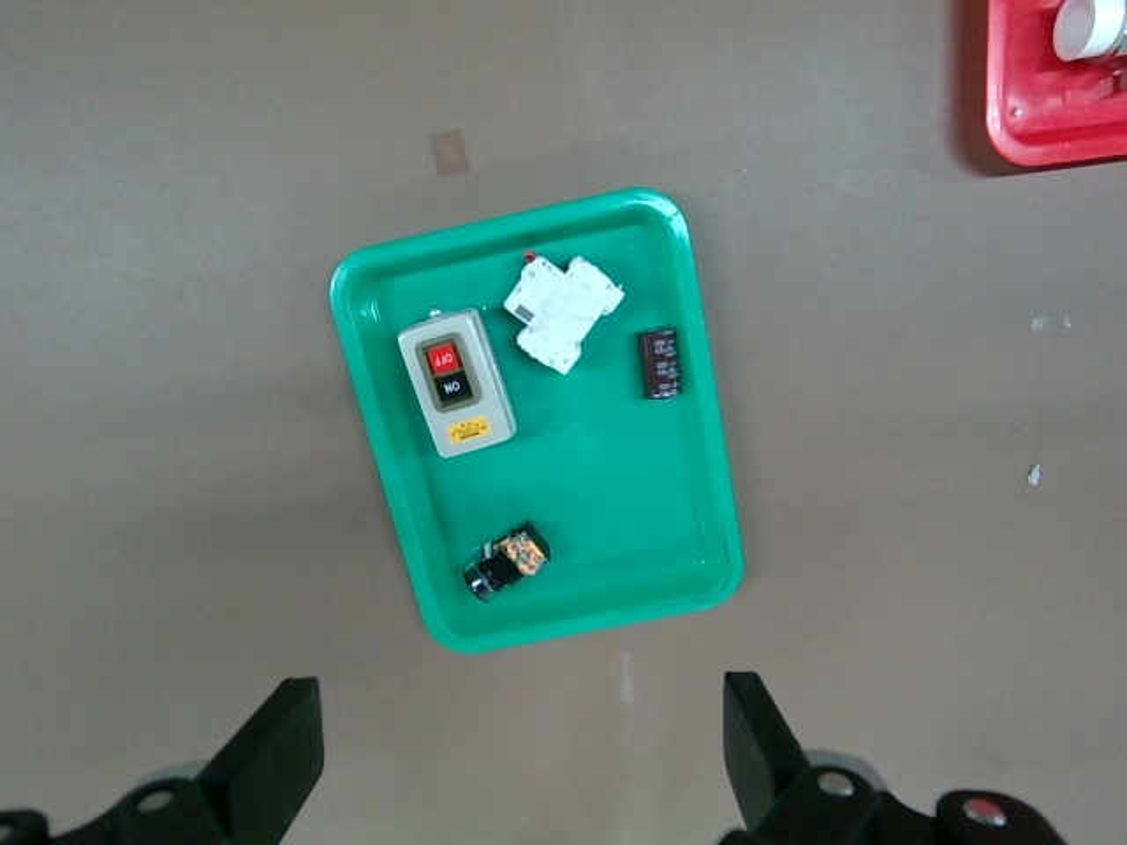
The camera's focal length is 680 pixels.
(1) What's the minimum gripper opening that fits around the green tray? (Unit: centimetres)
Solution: 26.2 centimeters
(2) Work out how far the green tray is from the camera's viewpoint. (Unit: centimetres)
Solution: 55.2 centimeters
